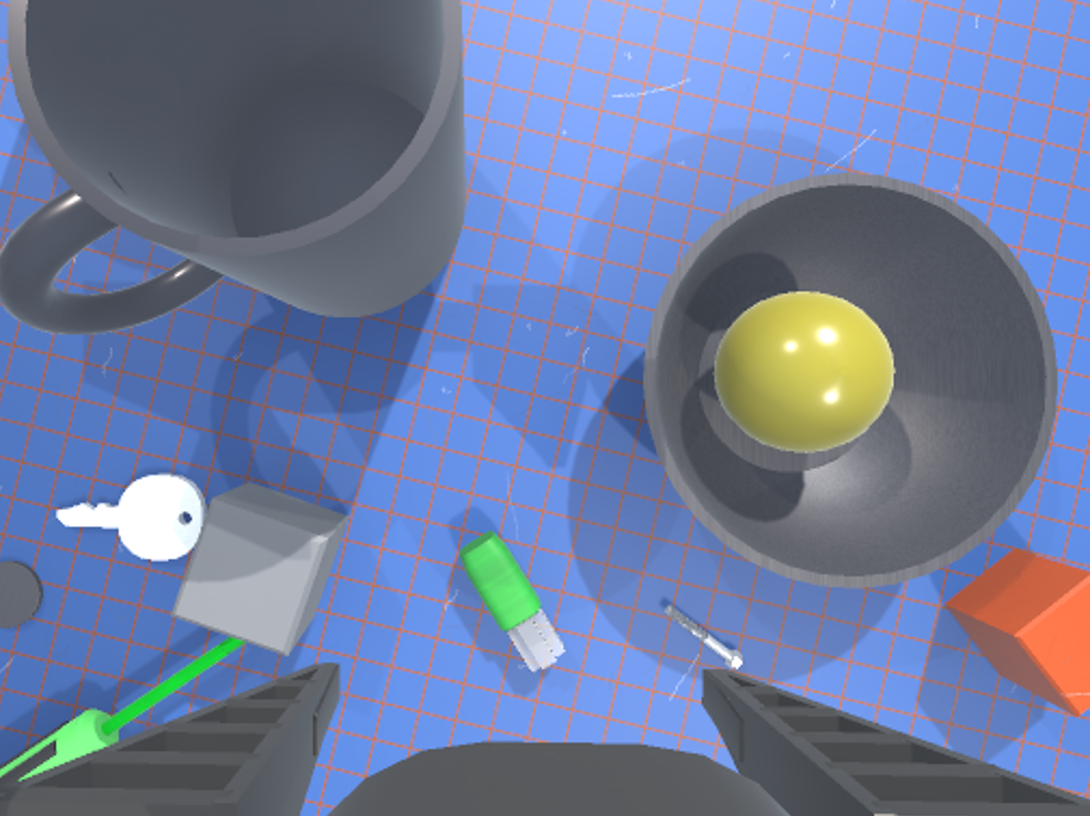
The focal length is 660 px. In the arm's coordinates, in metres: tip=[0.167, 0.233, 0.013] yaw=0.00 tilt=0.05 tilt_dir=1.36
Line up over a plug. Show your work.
Plug: at (512, 601)
Spot straight below the gripper: (506, 602)
Offset right in the picture ≈ 0.002 m
Offset up in the picture ≈ 0.000 m
Picture right, in the arm's axes = (cos(yaw), sin(yaw)) = (cos(0.00), sin(0.00)) = (1.000, 0.000)
Picture up, in the arm's axes = (-sin(yaw), cos(yaw)) = (0.000, 1.000)
Move = offset right × picture right + offset up × picture up = 0.002 × (1.000, 0.000) + 0.000 × (0.000, 1.000) = (0.002, 0.000) m
New position = tip + move = (0.167, 0.233) + (0.002, 0.000) = (0.169, 0.233) m
Length of the move = √(0.002² + 0.000²) = 0.002 m
Lined up to begin with (within 0.02 m)? 0.002 < 0.02, so yes
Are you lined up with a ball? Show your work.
Ball: at (804, 372)
Spot straight below the gripper: (506, 602)
Offset right in the picture ≈ 0.068 m
Offset up in the picture ≈ 0.066 m
Picture right, in the arm's axes = (cos(yaw), sin(yaw)) = (cos(0.00), sin(0.00)) = (1.000, 0.000)
Picture up, in the arm's axes = (-sin(yaw), cos(yaw)) = (0.000, 1.000)
Move = offset right × picture right + offset up × picture up = 0.068 × (1.000, 0.000) + 0.066 × (0.000, 1.000) = (0.068, 0.066) m
New position = tip + move = (0.167, 0.233) + (0.068, 0.066) = (0.235, 0.299) m
Length of the move = √(0.068² + 0.066²) = 0.095 m
Lined up (within 0.02 m)? 0.095 ≥ 0.02, so no
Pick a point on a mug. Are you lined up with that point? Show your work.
Mug: at (238, 85)
Spot straight below the gripper: (506, 602)
Offset right in the picture ≈ -0.076 m
Offset up in the picture ≈ 0.143 m
Picture right, in the arm's axes = (cos(yaw), sin(yaw)) = (cos(0.00), sin(0.00)) = (1.000, 0.000)
Picture up, in the arm's axes = (-sin(yaw), cos(yaw)) = (0.000, 1.000)
Move = offset right × picture right + offset up × picture up = -0.076 × (1.000, 0.000) + 0.143 × (0.000, 1.000) = (-0.076, 0.143) m
New position = tip + move = (0.167, 0.233) + (-0.076, 0.143) = (0.091, 0.376) m
Length of the move = √((-0.076)² + 0.143²) = 0.162 m
Lined up (within 0.02 m)? 0.162 ≥ 0.02, so no
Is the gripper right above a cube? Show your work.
Cube: at (260, 566)
Spot straight below the gripper: (506, 602)
Offset right in the picture ≈ -0.065 m
Offset up in the picture ≈ 0.014 m
Picture right, in the arm's axes = (cos(yaw), sin(yaw)) = (cos(0.00), sin(0.00)) = (1.000, 0.000)
Picture up, in the arm's axes = (-sin(yaw), cos(yaw)) = (0.000, 1.000)
Move = offset right × picture right + offset up × picture up = -0.065 × (1.000, 0.000) + 0.014 × (0.000, 1.000) = (-0.065, 0.014) m
New position = tip + move = (0.167, 0.233) + (-0.065, 0.014) = (0.102, 0.247) m
Length of the move = √((-0.065)² + 0.014²) = 0.066 m
Lined up (within 0.02 m)? 0.066 ≥ 0.02, so no
